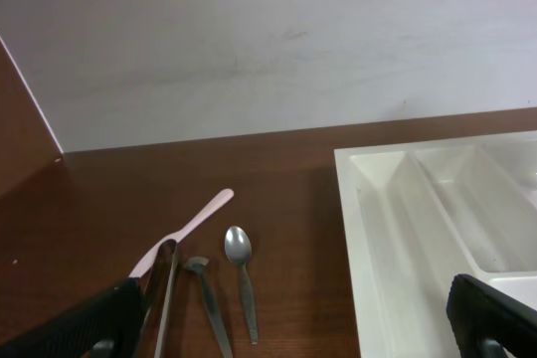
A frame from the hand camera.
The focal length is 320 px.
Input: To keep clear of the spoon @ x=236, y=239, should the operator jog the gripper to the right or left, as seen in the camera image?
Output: Right.
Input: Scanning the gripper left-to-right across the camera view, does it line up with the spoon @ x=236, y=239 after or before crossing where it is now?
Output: Before.
